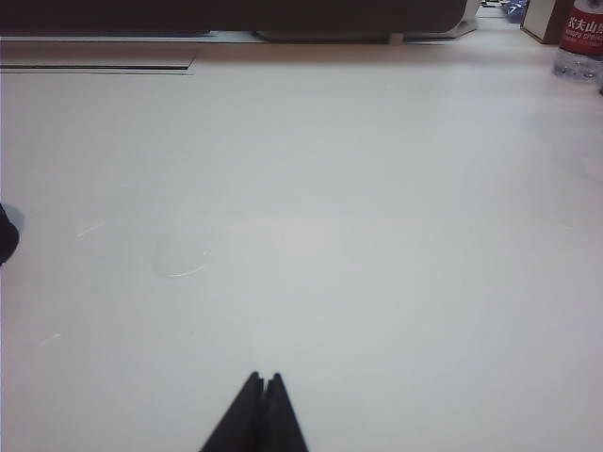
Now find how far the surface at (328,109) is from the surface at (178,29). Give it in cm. 37 cm
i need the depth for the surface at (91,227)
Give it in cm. 33 cm
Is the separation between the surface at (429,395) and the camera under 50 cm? Yes
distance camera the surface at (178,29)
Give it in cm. 72 cm
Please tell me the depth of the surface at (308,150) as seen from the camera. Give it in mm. 435 mm
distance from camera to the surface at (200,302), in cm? 27 cm
